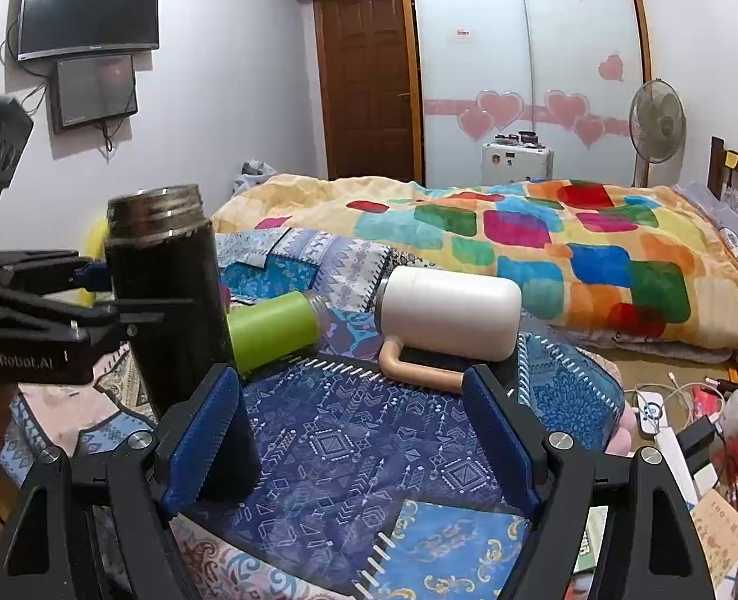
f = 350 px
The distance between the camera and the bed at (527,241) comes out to 0.706 m.
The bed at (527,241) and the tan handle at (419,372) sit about 0.532 m from each other.
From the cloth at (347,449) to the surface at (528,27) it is 2.271 m.
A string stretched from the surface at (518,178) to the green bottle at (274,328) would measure 1.640 m.
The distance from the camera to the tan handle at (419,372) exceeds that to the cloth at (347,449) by 0.057 m.
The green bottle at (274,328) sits 0.339 m from the camera.
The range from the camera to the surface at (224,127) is 1.719 m.
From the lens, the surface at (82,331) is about 0.089 m away.
